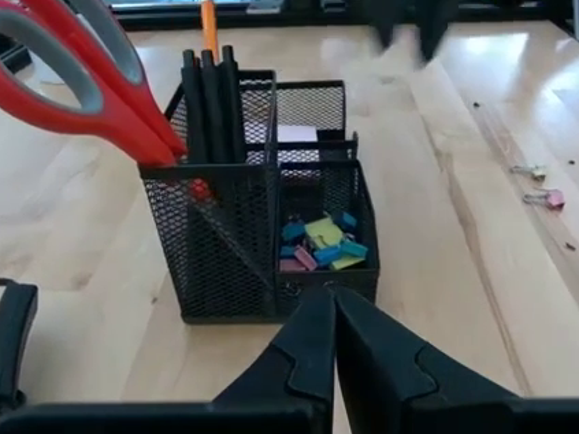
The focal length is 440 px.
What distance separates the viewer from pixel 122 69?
0.18 m

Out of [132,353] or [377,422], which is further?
[132,353]

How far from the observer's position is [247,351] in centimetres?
23.2

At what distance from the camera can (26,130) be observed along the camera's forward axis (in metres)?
0.45

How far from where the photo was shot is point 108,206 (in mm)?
339

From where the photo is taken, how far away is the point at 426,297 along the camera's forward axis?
0.834 ft

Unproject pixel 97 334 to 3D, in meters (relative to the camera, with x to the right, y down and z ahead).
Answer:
(-0.107, 0.066, 0.244)

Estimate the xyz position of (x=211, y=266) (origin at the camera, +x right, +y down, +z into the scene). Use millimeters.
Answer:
(-40, 25, 228)

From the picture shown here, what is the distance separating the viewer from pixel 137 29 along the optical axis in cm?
70.2

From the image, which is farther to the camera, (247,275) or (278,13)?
(278,13)

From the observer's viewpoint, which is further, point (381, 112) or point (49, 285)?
point (381, 112)

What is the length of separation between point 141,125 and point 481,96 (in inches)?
15.39

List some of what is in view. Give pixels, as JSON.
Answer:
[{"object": "black mesh organizer", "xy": [255, 234]}, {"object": "orange pencil", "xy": [210, 23]}]

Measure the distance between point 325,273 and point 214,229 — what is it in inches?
2.51

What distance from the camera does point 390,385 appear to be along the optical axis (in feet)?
0.20

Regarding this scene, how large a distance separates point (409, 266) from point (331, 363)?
217 mm

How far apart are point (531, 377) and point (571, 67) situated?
438 millimetres

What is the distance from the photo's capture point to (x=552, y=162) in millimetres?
357
